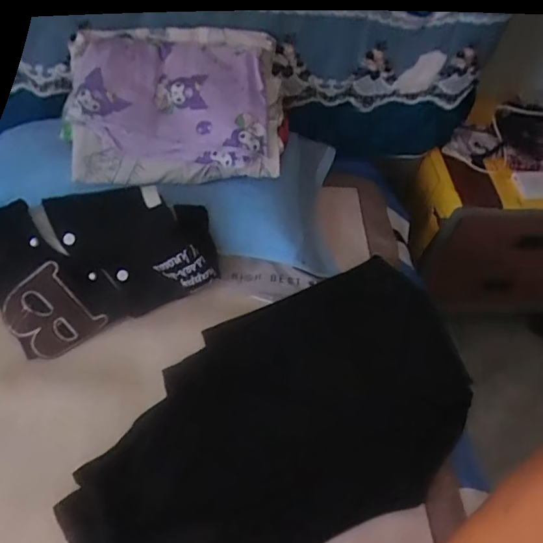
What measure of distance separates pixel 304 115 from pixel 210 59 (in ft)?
0.61

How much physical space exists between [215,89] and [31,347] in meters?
0.45

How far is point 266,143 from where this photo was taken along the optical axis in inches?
28.50

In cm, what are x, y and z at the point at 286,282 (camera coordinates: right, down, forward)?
(2.4, 1.7, 78.5)

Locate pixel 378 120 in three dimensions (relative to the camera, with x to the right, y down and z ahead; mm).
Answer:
(198, -278, 920)

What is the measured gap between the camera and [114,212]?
0.68 m

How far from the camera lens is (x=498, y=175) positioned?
40.14 inches

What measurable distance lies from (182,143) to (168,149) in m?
0.03

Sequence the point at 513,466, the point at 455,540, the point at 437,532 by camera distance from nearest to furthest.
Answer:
1. the point at 455,540
2. the point at 437,532
3. the point at 513,466

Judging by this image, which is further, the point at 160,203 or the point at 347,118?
the point at 347,118

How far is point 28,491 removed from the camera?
57.4 centimetres

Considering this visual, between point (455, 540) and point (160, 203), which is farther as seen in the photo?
point (160, 203)

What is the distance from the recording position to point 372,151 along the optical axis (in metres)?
1.03

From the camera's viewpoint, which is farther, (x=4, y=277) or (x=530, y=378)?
(x=530, y=378)

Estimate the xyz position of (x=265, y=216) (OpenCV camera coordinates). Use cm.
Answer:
(-0.9, -8.4, 76.6)

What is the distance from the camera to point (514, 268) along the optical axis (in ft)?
3.85

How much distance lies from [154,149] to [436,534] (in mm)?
639

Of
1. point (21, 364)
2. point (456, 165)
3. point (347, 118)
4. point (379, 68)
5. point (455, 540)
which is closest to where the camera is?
point (455, 540)

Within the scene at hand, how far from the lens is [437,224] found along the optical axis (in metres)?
1.03

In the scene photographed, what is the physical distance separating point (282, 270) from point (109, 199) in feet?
0.91

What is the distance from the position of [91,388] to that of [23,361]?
0.383 feet

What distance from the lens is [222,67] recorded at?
0.73m

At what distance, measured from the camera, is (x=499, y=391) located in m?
1.27
